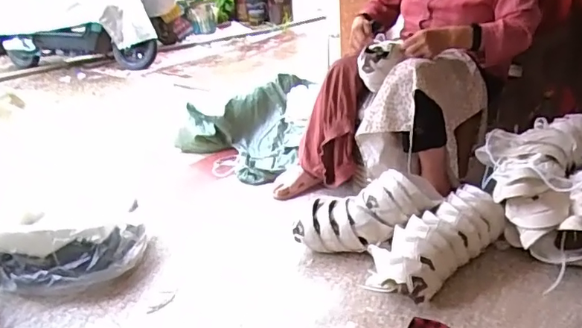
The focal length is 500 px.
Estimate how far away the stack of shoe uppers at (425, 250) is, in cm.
122.3
